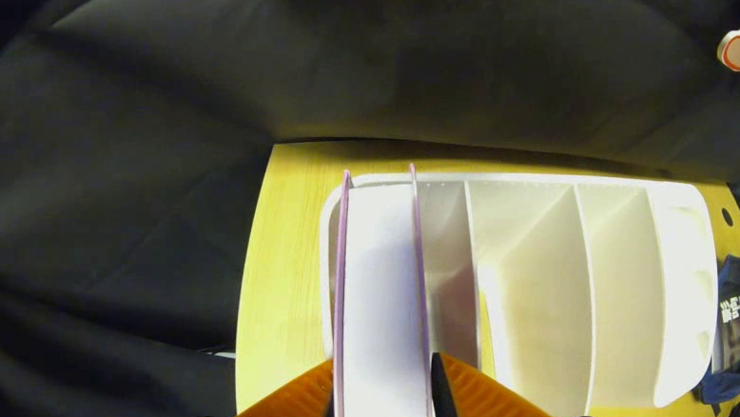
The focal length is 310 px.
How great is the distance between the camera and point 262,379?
290 millimetres

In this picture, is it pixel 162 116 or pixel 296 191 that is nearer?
pixel 162 116

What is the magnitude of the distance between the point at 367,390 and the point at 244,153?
0.390 m

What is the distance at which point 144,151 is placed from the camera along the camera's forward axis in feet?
0.905

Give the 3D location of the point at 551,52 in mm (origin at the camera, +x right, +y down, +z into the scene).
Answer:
(142, -149, 185)

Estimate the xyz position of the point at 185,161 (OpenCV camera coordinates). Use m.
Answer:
(-0.235, -0.072, 0.332)

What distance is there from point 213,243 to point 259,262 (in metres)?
0.152

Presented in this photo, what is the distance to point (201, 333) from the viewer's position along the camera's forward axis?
50.4 cm

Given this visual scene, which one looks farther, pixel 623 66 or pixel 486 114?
pixel 486 114

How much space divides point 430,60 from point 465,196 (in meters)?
0.135

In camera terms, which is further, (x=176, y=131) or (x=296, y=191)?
(x=296, y=191)

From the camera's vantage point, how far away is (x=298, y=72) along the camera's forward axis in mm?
241

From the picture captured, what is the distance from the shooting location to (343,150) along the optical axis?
1.475 feet

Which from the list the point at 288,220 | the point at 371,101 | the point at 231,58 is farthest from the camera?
the point at 288,220

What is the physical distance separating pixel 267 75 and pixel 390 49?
0.111m

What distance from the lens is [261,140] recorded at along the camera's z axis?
0.406 m

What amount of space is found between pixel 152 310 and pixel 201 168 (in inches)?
11.53

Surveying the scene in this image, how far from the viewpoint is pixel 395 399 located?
9.6 centimetres

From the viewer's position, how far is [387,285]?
0.424 feet

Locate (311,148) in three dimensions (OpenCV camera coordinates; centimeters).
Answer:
(-9.1, -10.6, 45.5)

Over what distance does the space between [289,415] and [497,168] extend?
43.9 cm

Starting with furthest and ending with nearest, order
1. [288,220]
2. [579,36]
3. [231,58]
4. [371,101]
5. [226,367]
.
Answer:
[226,367] → [288,220] → [371,101] → [231,58] → [579,36]

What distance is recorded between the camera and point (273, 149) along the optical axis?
1.501 feet
